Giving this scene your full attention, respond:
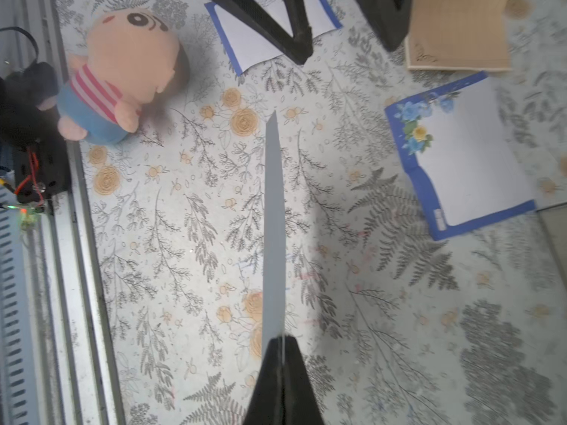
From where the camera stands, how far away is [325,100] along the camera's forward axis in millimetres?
342

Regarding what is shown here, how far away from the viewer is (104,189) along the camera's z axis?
0.343 m

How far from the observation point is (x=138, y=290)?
0.314 m

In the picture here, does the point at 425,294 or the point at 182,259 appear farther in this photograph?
the point at 182,259

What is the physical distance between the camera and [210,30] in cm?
37.8

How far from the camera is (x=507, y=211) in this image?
29.6 centimetres

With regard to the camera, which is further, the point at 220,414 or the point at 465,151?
the point at 465,151

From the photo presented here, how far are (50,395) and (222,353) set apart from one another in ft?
0.694

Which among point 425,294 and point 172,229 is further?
point 172,229

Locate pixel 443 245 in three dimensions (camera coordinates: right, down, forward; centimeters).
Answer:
(18.8, 3.6, 29.7)

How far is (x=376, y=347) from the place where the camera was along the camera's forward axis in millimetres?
283

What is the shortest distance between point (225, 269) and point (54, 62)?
41.5 cm

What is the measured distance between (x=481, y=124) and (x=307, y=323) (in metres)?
0.317

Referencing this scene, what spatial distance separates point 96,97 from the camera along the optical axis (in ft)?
0.958

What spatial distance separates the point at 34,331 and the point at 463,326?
0.510 m

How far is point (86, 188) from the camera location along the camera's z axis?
34.8cm

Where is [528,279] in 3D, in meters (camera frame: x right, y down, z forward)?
(0.274, 0.069, 0.284)

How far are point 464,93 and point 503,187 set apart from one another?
12.3 cm

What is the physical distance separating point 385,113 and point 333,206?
5.28 inches

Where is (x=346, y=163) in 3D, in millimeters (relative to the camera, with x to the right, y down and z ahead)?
(82, -60, 324)

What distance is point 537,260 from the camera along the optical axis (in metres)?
0.287
